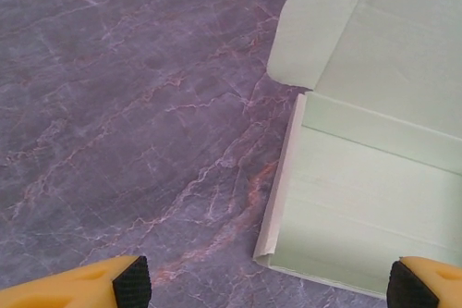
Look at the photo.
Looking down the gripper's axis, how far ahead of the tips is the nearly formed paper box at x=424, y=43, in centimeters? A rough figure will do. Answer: about 11 centimeters
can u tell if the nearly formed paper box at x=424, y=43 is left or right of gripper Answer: right
